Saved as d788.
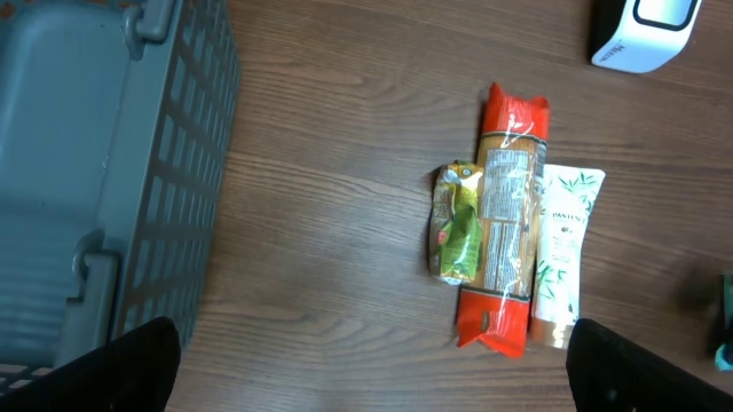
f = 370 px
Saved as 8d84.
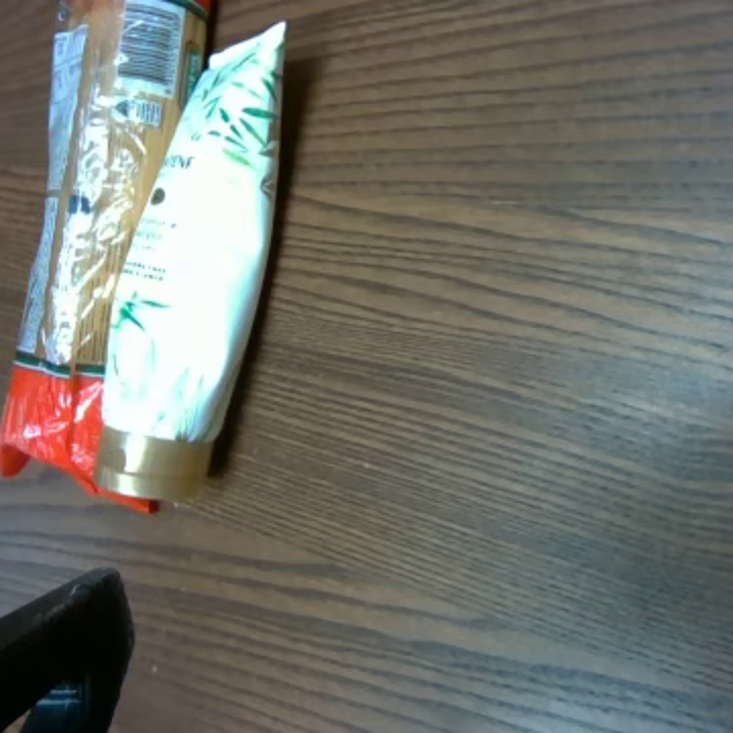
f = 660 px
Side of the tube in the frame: left.
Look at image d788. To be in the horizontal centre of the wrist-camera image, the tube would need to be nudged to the left.
